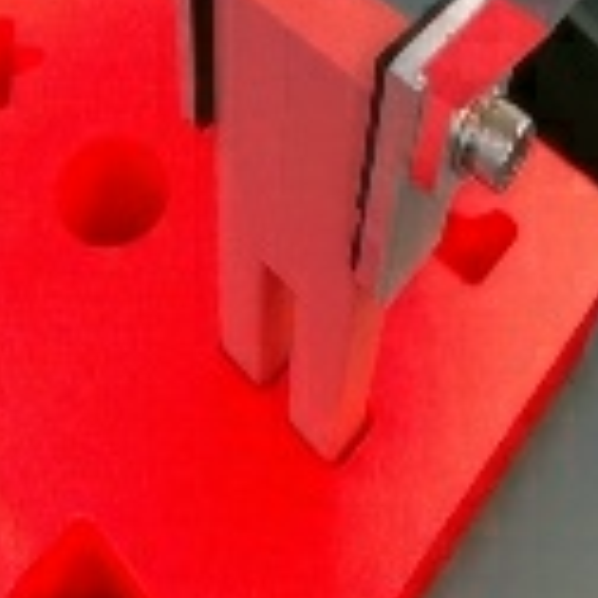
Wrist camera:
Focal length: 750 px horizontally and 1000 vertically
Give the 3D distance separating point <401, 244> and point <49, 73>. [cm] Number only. 16.5
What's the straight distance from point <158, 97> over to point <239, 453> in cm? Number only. 10.4
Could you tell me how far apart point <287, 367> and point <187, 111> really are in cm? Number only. 6.9
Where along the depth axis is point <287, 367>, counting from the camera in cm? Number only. 19.8
